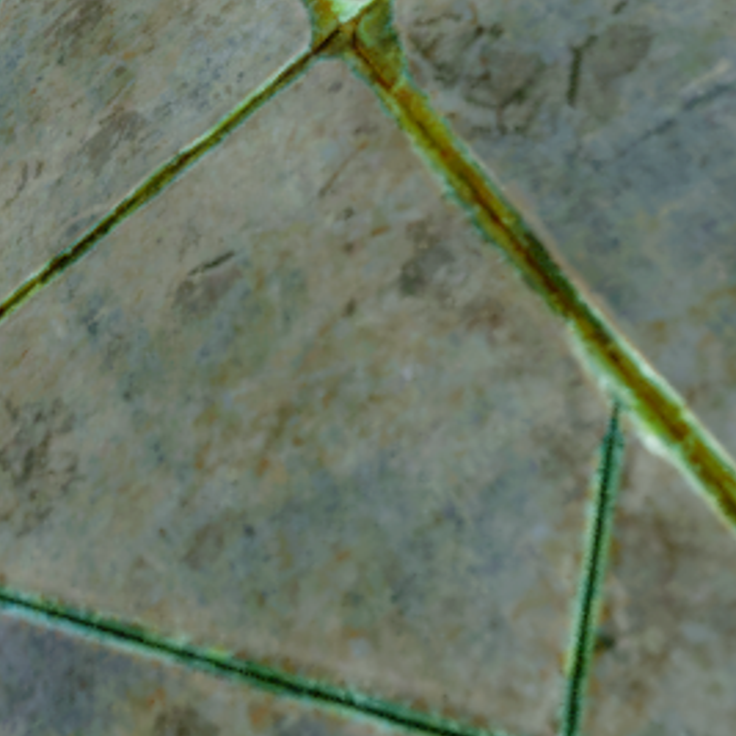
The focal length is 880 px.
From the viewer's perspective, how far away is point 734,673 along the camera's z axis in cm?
49

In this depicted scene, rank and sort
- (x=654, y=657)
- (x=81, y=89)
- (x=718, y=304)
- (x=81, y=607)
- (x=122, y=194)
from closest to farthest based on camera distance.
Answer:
(x=654, y=657), (x=718, y=304), (x=81, y=607), (x=122, y=194), (x=81, y=89)

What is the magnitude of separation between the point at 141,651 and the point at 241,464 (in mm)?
154

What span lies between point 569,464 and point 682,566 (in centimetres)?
9

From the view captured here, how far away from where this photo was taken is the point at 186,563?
2.17ft

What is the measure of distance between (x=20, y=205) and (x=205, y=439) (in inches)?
15.3

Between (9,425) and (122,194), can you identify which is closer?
(9,425)

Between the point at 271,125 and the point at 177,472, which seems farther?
the point at 271,125

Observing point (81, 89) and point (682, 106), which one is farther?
point (81, 89)

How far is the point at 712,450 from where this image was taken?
21.4 inches

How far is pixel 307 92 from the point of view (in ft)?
2.65

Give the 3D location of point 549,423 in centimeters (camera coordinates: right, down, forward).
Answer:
(12, 4, 59)

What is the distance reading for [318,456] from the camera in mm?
653

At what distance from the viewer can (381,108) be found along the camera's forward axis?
763 millimetres

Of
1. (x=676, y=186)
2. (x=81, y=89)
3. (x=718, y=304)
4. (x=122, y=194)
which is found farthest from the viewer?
(x=81, y=89)

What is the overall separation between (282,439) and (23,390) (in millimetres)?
286

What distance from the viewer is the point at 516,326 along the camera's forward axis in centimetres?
63

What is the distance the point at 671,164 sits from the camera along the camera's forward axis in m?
0.63

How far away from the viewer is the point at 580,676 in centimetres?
52

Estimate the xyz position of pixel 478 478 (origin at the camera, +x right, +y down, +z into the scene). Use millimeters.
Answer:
(74, 74, 597)

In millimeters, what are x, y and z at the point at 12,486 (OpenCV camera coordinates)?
(-310, 103, 762)

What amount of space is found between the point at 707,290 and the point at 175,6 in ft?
2.14

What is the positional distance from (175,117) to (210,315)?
243 millimetres
